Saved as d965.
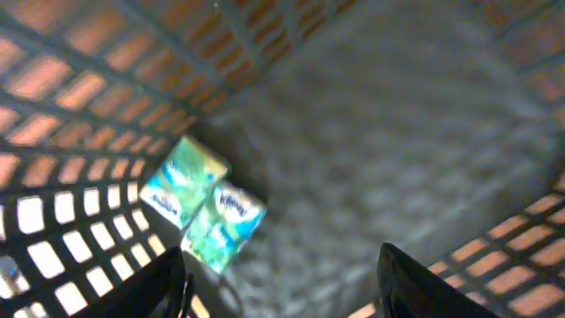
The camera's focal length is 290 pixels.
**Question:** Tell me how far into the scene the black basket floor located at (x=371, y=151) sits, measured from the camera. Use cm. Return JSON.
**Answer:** {"answer_cm": 27.2}

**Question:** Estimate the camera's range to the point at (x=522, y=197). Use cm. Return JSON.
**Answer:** {"answer_cm": 24.7}

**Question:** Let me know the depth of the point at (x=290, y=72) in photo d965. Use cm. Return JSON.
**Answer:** {"answer_cm": 27.4}

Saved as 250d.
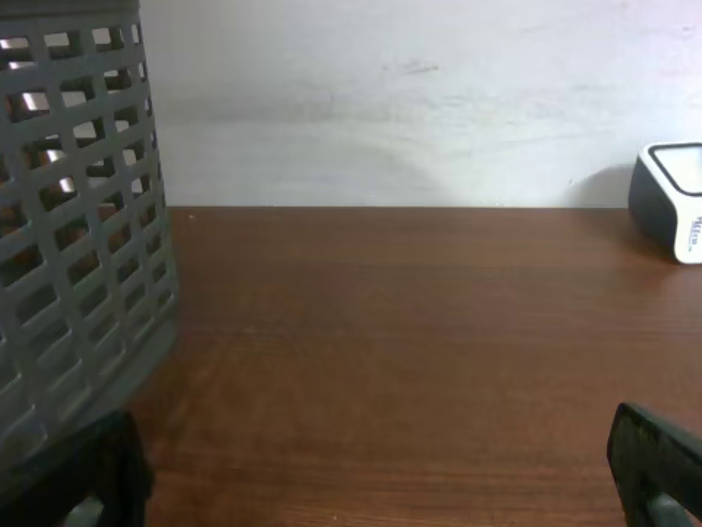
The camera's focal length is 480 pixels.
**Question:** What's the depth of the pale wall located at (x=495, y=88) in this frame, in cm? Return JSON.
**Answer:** {"answer_cm": 54.5}

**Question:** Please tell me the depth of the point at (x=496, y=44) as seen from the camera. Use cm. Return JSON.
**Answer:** {"answer_cm": 52.2}

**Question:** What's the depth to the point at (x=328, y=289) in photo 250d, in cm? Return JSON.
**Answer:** {"answer_cm": 47.4}

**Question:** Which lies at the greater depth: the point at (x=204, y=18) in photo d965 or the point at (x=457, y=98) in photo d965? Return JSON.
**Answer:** {"answer": "point at (x=457, y=98) in photo d965"}

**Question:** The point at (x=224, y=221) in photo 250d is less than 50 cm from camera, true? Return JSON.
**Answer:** {"answer": false}

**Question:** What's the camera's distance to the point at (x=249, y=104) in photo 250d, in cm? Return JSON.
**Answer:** {"answer_cm": 61.7}

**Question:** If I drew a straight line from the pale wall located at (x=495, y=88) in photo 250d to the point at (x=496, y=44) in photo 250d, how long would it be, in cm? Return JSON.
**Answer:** {"answer_cm": 4.7}

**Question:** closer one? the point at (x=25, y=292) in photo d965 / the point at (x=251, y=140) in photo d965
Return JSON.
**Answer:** {"answer": "point at (x=25, y=292) in photo d965"}

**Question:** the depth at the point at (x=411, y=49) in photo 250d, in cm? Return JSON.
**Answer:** {"answer_cm": 54.4}

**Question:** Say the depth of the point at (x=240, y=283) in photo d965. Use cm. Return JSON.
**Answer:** {"answer_cm": 28.9}

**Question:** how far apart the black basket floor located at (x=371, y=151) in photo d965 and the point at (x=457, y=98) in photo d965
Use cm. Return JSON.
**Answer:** {"answer_cm": 9.2}

